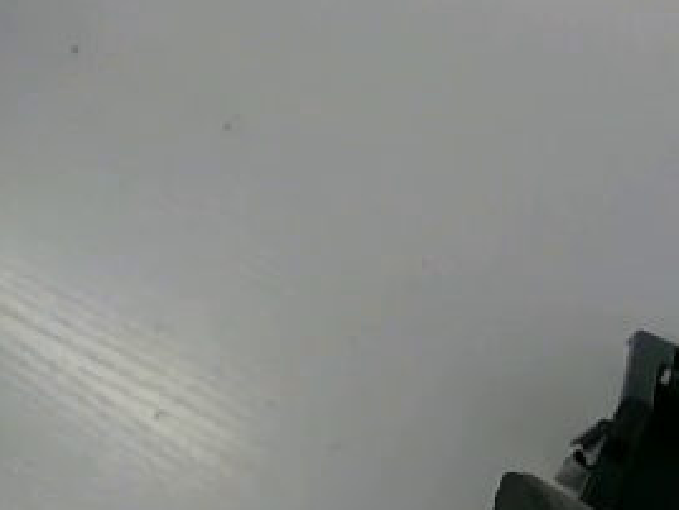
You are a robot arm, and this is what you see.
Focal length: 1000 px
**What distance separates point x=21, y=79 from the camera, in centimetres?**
Somewhere near 45.0cm.

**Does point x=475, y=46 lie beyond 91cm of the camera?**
No.

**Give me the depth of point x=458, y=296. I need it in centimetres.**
Approximately 41.5cm.

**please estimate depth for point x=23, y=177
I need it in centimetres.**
I'd estimate 43.5cm.

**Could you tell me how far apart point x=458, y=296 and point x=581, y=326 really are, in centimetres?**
Around 5.1cm, point to point.

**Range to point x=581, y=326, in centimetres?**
I'd estimate 41.1cm.

